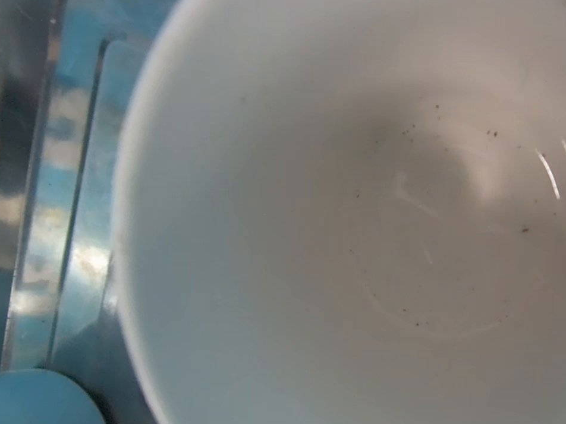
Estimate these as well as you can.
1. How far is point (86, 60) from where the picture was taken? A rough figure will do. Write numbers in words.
eighteen centimetres
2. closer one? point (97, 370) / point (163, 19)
point (163, 19)
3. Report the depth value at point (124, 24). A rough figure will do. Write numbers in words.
seventeen centimetres
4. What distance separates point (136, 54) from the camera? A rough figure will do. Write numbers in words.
seventeen centimetres
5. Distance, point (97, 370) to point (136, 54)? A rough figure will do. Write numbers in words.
twelve centimetres
